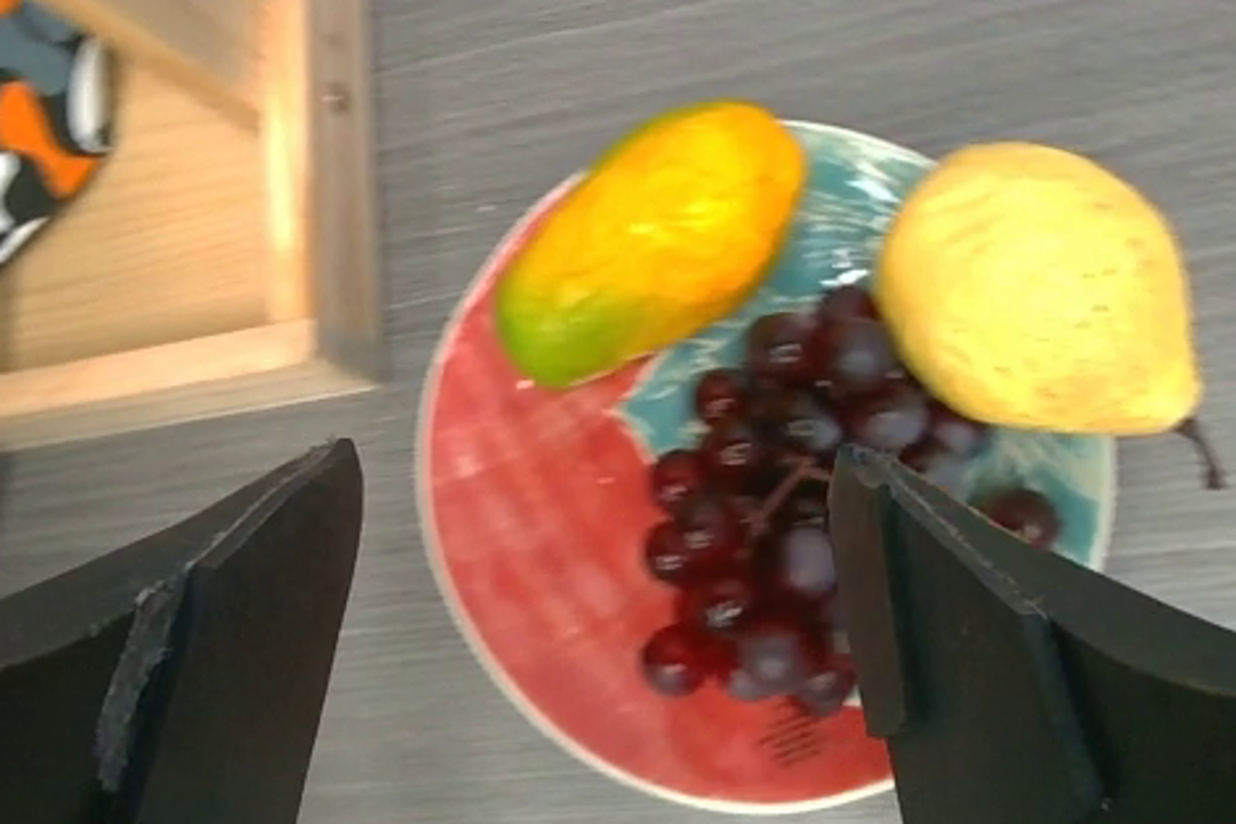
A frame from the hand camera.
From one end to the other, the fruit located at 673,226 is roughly 10.6 cm.
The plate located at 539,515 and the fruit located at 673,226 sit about 11.4 cm from each other.
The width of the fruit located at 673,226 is 5.7 cm.
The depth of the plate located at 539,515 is 34.5 cm.
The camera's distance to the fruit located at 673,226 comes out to 29.0 cm.
